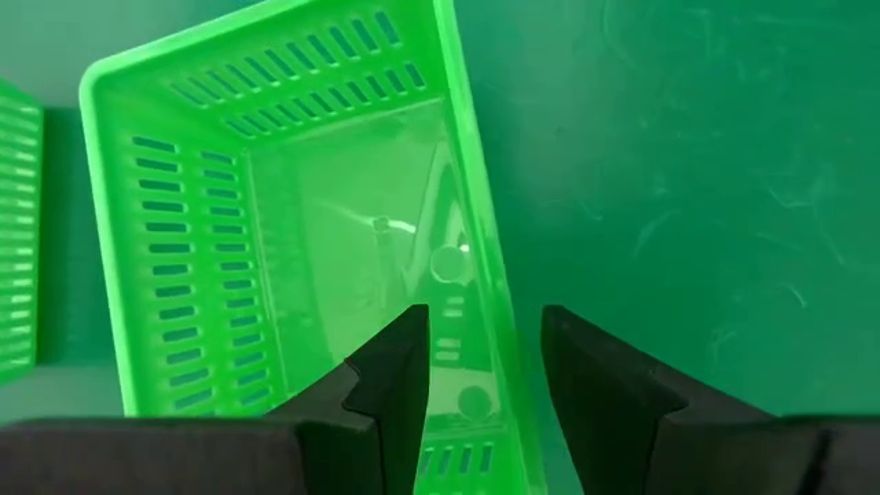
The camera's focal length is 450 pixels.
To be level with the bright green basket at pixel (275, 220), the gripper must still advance 8 cm.
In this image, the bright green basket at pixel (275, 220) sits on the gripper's left.
